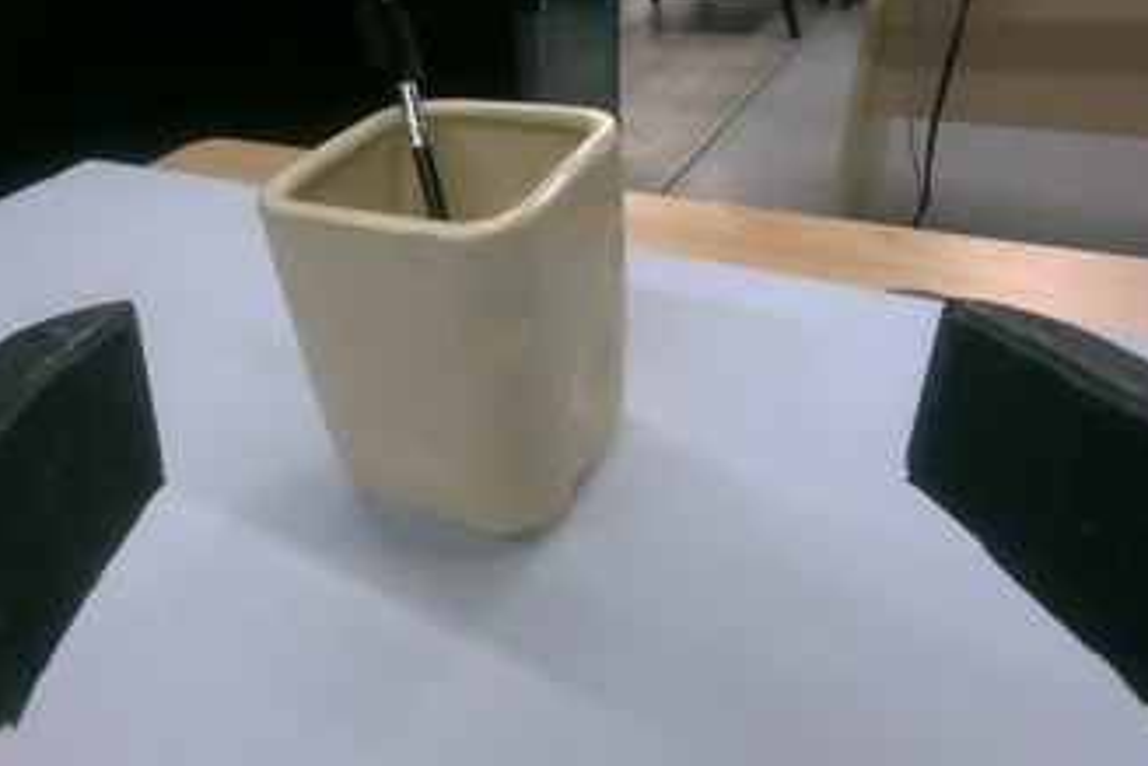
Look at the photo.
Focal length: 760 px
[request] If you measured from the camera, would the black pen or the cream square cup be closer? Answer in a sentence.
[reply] The cream square cup is closer to the camera.
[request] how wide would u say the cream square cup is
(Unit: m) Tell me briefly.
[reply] 0.097 metres or so.
